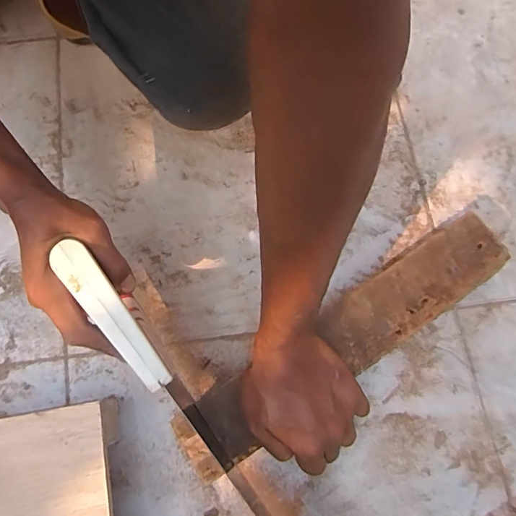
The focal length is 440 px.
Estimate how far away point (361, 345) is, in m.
0.390
